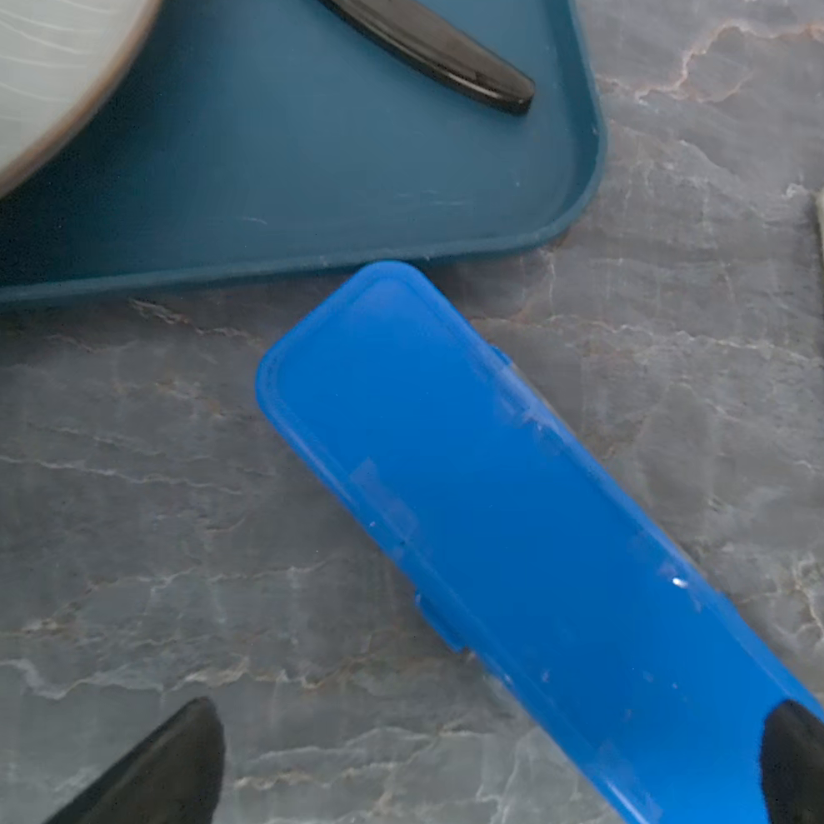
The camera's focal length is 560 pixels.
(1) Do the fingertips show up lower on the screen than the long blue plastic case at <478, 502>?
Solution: Yes
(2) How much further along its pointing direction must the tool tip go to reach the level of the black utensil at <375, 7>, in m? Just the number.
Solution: 0.132
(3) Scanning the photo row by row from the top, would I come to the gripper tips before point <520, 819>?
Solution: Yes
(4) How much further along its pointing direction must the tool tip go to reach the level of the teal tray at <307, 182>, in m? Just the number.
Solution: 0.102
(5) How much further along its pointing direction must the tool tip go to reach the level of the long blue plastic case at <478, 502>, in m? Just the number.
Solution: 0.044
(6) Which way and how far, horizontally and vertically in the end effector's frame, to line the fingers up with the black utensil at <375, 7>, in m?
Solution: left 0.035, up 0.110
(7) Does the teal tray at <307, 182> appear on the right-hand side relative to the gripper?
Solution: No
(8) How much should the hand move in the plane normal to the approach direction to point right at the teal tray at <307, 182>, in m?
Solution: left 0.052, up 0.069
